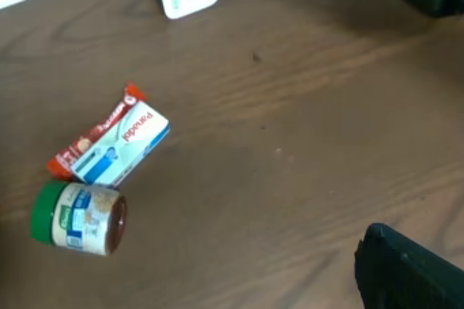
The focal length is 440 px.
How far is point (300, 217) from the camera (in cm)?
49.3
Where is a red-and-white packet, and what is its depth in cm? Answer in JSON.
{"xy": [61, 164], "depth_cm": 53.9}
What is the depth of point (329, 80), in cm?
58.6
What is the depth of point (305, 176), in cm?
51.9
